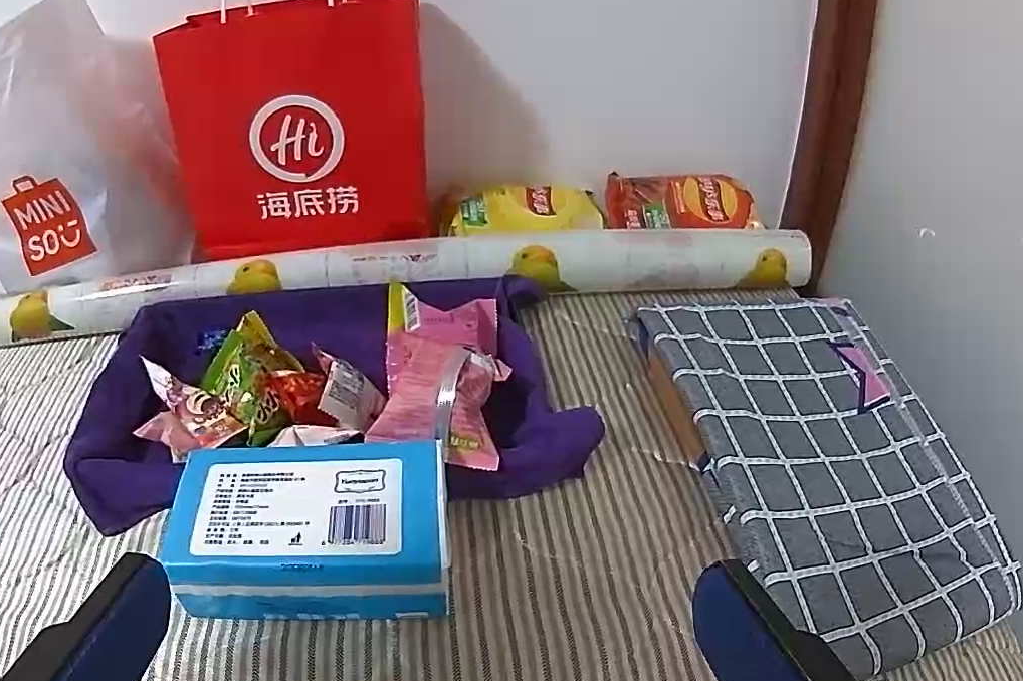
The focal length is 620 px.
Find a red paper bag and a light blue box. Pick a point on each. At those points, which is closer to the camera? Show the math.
Red paper bag: pixel (294, 100), depth ≈ 48.2 cm
Light blue box: pixel (339, 531), depth ≈ 31.4 cm
Comparison: 31.4 < 48.2
Closer: light blue box
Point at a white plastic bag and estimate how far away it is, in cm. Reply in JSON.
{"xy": [48, 146], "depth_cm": 44.8}
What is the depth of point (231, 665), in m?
0.31
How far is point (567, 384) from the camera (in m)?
0.48
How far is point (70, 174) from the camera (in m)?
0.47
